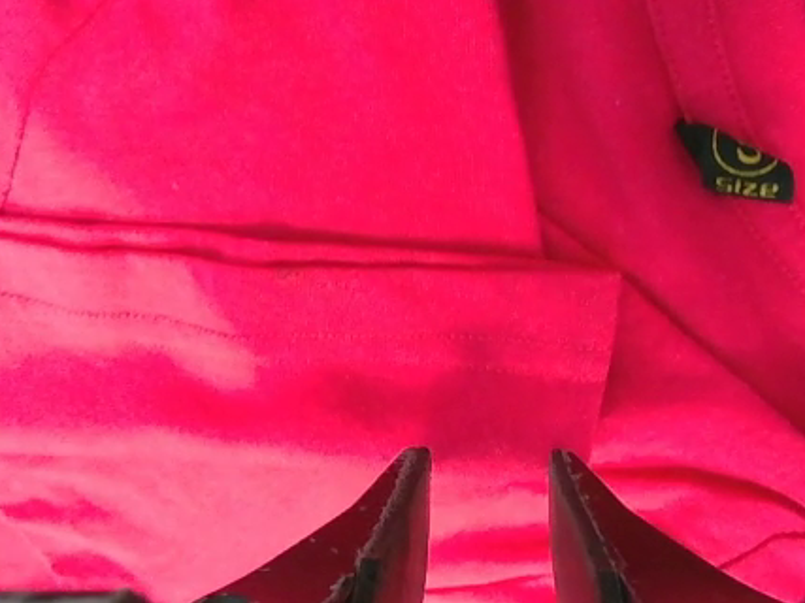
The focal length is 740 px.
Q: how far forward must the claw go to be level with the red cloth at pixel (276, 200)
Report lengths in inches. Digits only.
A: 1.6
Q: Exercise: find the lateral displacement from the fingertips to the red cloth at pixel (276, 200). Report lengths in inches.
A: 1.7 left
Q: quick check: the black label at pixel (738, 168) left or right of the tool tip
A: right
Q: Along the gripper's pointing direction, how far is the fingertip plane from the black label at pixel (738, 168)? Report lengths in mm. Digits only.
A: 31
